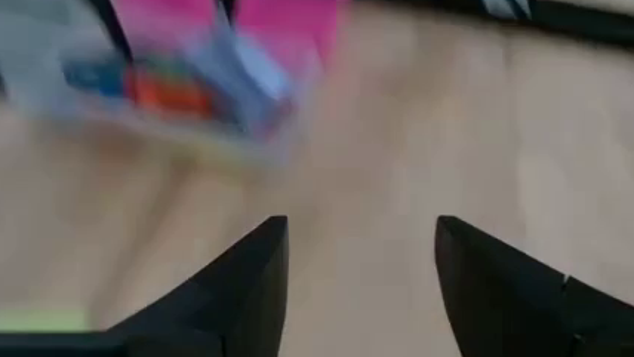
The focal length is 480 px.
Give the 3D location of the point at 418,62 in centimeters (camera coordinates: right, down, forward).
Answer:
(9.9, -11.3, 46.4)

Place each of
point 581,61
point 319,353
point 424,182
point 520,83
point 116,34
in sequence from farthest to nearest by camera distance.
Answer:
point 581,61 > point 520,83 > point 424,182 > point 116,34 > point 319,353

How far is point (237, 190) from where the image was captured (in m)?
0.33

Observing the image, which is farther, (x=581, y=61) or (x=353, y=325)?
(x=581, y=61)

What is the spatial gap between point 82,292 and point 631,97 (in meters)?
0.50

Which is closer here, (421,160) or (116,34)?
(116,34)

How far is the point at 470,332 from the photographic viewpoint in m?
0.09

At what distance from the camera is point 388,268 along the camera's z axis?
0.30 metres

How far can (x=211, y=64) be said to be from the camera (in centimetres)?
34.3

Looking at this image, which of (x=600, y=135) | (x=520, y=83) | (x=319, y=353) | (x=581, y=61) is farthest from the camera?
(x=581, y=61)

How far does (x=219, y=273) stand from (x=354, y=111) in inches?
13.35

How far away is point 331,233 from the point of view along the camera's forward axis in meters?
0.32

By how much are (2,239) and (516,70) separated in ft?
1.49

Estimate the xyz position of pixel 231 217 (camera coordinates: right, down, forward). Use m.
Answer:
(-0.056, 0.025, 0.317)

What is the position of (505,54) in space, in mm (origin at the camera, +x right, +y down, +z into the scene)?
(196, -130, 493)

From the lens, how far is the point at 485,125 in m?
0.41

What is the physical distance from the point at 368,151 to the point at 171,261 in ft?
0.55

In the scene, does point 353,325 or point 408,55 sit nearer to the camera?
point 353,325

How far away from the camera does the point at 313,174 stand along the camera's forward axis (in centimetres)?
35.0

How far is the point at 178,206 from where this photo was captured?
12.53 inches

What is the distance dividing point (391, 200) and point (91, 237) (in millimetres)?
198

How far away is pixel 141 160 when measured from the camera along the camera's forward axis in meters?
0.34

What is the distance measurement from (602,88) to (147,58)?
0.42 m
